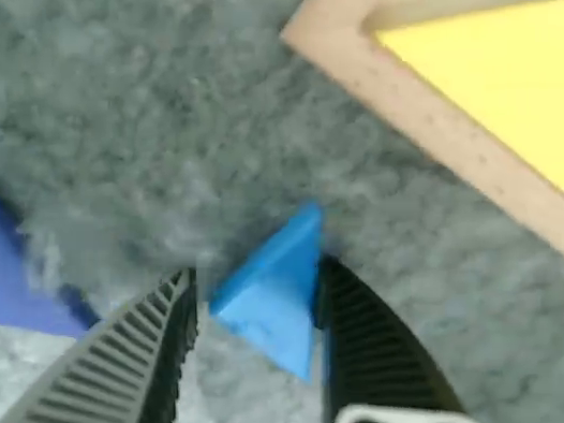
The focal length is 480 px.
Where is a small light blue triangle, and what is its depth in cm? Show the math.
Location: (275, 296)
Opposite edges: (221, 285), (315, 292)
Size in pixels = sqrt((315 - 221)**2 + (292 - 285)**2) = 94 px
Actual size ~ 2.2 cm
Distance from the camera = focal length * actual size / size in pixels = 480 * 2.2 / 94 = 11.2 cm
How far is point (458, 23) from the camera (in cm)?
8.6
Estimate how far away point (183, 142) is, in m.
0.102
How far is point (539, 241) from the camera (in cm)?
11.7
